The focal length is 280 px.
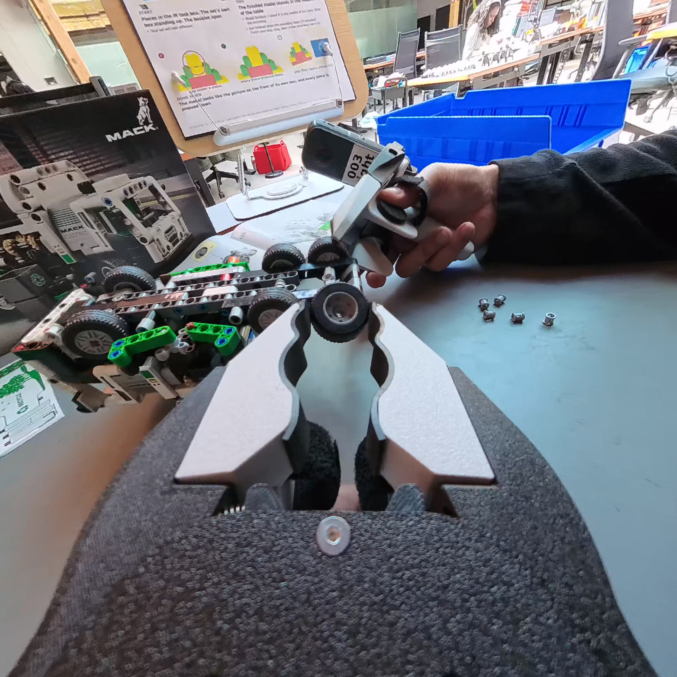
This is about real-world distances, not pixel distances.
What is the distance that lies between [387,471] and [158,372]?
15.1cm

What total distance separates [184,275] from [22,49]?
7.910m

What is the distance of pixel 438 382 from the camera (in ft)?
0.291

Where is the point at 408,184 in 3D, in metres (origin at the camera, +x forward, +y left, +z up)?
(0.227, -0.056, 0.123)

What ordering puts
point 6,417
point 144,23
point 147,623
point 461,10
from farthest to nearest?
point 461,10
point 144,23
point 6,417
point 147,623

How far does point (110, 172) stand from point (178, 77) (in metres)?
0.184

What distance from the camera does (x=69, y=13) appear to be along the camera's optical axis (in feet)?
13.942

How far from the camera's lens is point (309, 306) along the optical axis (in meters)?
0.138

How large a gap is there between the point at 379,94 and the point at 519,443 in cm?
350.6

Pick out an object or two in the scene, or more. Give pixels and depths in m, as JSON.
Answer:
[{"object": "blue bin", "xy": [513, 121], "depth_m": 0.332}, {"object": "grey table", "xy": [549, 366], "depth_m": 0.205}, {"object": "wooden stand", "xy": [359, 79], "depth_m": 0.476}, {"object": "lego truck", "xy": [165, 307], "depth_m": 0.172}, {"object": "printed sheet", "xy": [238, 55], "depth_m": 0.415}]

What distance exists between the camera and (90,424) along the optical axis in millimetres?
232

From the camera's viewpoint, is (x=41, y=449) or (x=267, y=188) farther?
(x=267, y=188)

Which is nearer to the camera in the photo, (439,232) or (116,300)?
(116,300)

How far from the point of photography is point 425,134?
425 mm

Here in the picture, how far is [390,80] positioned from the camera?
2439mm

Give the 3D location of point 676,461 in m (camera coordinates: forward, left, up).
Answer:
(0.152, -0.180, -0.065)

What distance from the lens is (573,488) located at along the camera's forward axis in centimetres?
15.0

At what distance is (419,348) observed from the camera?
10.4 cm
